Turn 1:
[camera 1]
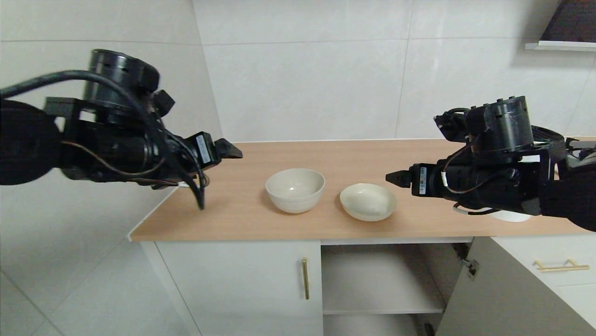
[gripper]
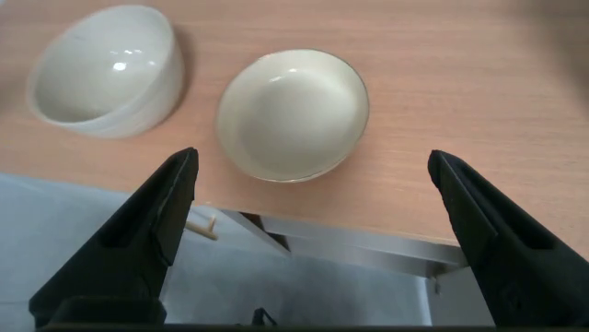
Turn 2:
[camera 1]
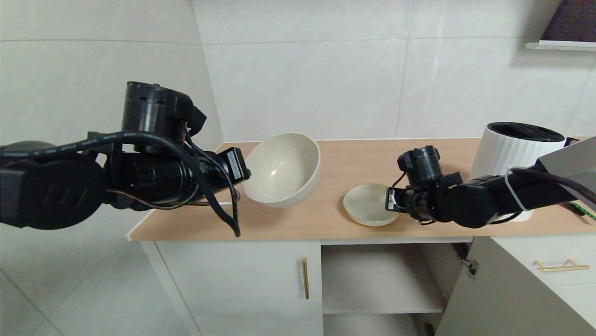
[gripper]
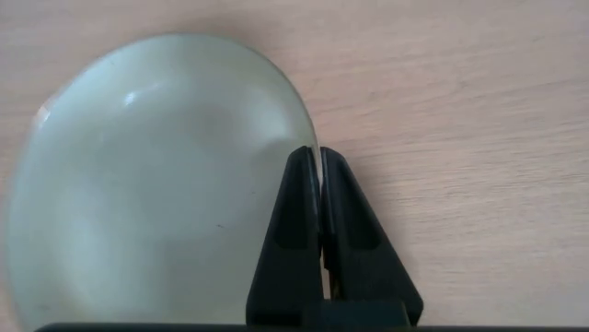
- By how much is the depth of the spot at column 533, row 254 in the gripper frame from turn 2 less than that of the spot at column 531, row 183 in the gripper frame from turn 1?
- 10.8 cm
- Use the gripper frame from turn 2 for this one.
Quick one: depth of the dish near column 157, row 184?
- 16.1 cm
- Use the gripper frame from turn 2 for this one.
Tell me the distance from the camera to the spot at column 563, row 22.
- 14.0 cm
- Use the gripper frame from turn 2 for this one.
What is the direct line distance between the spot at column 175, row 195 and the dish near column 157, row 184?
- 1.2 cm
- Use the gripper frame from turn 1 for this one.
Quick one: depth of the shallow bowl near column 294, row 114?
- 30.4 cm
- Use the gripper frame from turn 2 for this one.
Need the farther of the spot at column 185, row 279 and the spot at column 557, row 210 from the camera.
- the spot at column 185, row 279
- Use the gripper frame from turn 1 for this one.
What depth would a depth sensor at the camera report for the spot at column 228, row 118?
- 29.6 cm
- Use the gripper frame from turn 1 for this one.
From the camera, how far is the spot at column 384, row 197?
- 24.7 cm
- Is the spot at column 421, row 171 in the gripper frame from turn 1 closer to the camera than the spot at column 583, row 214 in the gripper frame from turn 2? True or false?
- false
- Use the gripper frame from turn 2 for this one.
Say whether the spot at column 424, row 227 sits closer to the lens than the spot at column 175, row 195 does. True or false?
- true
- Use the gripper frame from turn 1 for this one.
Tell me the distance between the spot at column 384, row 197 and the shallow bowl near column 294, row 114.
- 12.1 cm
